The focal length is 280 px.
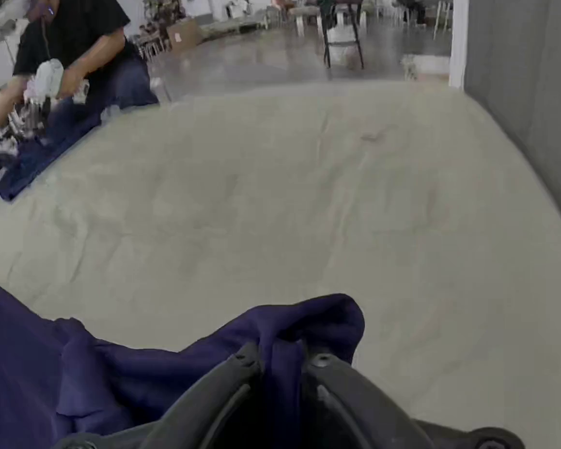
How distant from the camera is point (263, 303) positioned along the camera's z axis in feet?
0.821

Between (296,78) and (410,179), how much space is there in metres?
2.349

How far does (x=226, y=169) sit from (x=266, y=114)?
209 millimetres

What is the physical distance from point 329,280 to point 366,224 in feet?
0.271

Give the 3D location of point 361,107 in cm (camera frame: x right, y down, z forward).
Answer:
(16.4, -23.6, 51.1)

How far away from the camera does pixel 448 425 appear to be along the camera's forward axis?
5.65 inches

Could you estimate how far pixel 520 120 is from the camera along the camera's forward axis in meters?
0.325

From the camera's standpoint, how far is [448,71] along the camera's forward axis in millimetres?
2015

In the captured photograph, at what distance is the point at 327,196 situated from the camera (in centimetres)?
33.7

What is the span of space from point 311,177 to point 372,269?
0.164 m

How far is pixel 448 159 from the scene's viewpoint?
1.165ft

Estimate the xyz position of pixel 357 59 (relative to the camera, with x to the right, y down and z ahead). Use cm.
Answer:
(77.6, -166.6, 240.0)

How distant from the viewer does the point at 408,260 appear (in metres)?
0.254

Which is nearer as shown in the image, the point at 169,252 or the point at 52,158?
the point at 169,252

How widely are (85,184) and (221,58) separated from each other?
4273mm

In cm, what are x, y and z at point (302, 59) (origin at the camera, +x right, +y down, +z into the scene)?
(24.6, -193.7, 287.0)

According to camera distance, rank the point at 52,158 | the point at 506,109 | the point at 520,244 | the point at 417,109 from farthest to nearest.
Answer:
1. the point at 52,158
2. the point at 417,109
3. the point at 506,109
4. the point at 520,244

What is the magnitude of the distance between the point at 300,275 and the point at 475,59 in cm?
62.0

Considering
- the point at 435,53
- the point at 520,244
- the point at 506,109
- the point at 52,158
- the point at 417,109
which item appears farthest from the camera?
the point at 435,53

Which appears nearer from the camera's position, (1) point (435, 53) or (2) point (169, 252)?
(2) point (169, 252)

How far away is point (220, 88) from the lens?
2547 millimetres

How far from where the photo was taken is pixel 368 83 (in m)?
0.623
